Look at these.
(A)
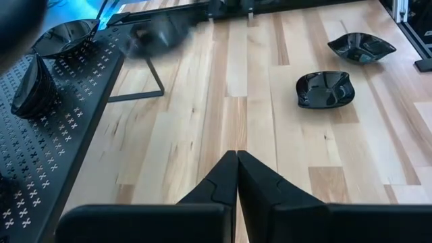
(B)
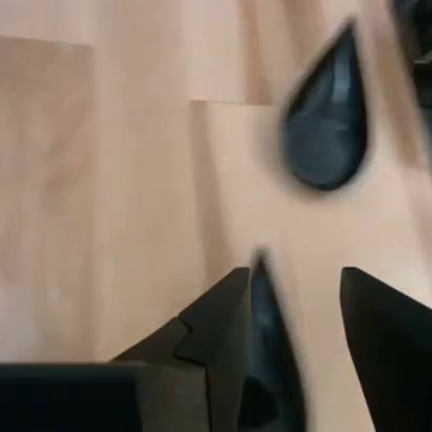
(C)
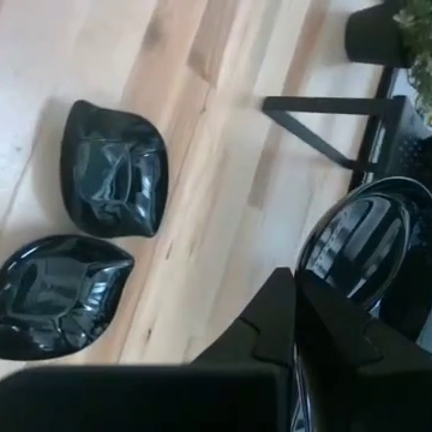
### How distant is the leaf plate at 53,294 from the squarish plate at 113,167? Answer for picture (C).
~9.3 centimeters

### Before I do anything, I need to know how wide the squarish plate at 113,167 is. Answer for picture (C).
It measures about 7.7 centimeters.

